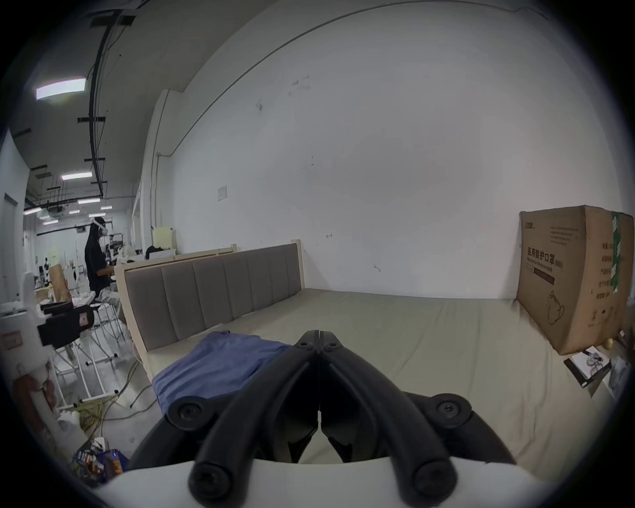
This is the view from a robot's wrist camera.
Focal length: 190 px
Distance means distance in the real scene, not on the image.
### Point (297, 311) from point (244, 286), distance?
That's roughly 32.8 centimeters.

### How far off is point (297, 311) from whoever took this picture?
I'd estimate 100.6 centimeters.

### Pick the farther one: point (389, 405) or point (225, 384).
Point (225, 384), by depth.

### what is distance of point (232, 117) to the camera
Approximately 177.4 centimeters.

